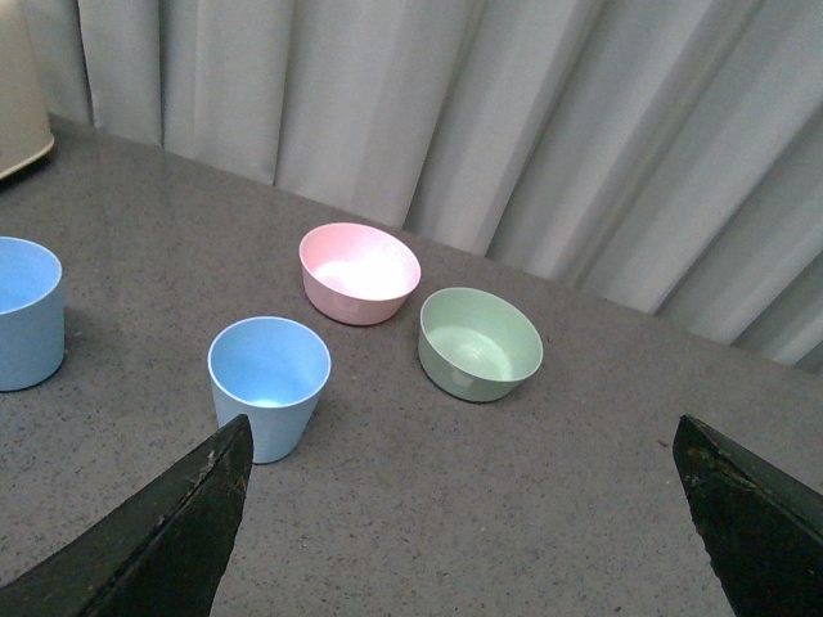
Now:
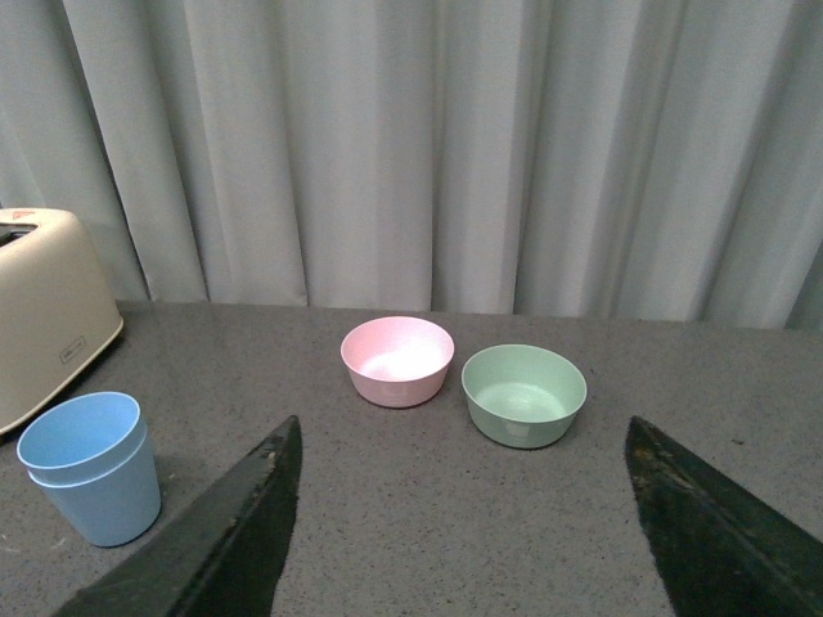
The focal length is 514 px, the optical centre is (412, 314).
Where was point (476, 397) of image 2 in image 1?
[429, 335]
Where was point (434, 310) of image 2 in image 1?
[406, 229]
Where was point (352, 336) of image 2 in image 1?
[316, 234]
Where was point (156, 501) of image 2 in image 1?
[58, 356]
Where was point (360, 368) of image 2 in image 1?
[315, 271]
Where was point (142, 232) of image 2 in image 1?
[97, 40]
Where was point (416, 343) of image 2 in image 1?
[380, 261]
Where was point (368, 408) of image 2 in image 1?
[313, 315]
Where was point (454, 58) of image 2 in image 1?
out of view
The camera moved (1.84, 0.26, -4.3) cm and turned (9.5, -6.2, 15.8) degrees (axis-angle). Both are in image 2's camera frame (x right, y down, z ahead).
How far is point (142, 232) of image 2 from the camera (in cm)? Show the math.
Match in image 1: (97, 40)
Lens distortion: small
Without the rotation = (97, 40) rotated by (-9.5, 6.2, -15.8) degrees = (140, 229)
Parallax in y = 229 - 232 = -3 px, too small to triangulate
Estimated depth ~ 66.1 cm
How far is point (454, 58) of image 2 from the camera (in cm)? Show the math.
Match in image 1: out of view, so can't triangulate
Estimated depth ~ 56.7 cm
